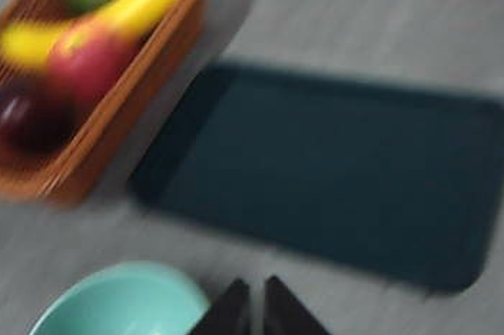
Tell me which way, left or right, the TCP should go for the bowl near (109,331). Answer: Hmm, left.
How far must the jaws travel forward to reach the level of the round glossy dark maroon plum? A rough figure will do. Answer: Still 40 cm.
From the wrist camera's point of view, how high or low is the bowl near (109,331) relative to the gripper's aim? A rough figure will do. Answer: About 19 cm down.
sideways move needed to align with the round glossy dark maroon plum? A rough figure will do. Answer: Close to 18 cm to the left.
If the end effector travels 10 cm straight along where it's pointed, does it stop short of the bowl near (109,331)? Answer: Yes
